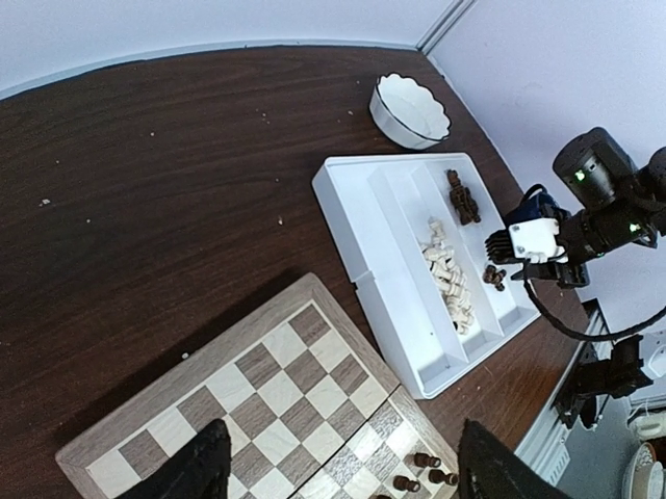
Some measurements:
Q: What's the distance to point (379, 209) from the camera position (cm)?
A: 43.4
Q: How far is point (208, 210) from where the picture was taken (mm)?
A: 335
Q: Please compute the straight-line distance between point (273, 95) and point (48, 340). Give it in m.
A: 0.394
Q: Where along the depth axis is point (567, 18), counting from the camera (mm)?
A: 467
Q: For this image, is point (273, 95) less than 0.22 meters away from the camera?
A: nope
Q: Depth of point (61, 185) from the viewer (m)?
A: 0.269
